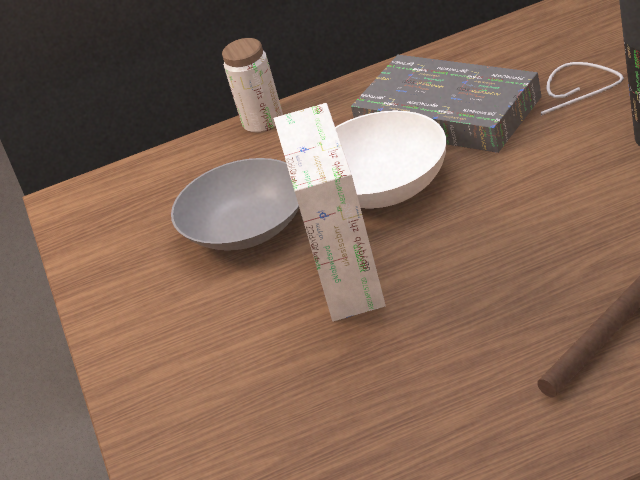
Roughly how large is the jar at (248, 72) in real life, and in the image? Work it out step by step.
True span ≈ 13.9 cm
Opposite edges: (239, 39), (265, 131)
Span in pixels = √((265 − 239)² + (131 − 39)²) = 96 px
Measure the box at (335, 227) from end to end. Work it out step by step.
True span ≈ 25.5 cm
Opposite edges: (302, 110), (360, 313)
Span in pixels = √((360 − 302)² + (313 − 110)²) = 211 px
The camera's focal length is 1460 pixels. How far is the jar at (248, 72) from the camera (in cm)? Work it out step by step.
Depth = focal length × true span ÷ span in pixels = 1460 × 13.9 ÷ 96 = 211.4 cm
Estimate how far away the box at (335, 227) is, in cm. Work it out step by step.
Depth = focal length × true span ÷ span in pixels = 1460 × 25.5 ÷ 211 = 176.4 cm
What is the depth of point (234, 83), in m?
2.083
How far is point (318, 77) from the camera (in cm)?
249.4
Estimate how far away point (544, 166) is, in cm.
191.4
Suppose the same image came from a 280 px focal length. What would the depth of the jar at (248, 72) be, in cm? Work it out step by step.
Depth = focal length × true span ÷ span in pixels = 280 × 13.9 ÷ 96 = 40.5 cm
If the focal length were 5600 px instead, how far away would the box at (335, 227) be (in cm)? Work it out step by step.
Depth = focal length × true span ÷ span in pixels = 5600 × 25.5 ÷ 211 = 676.8 cm
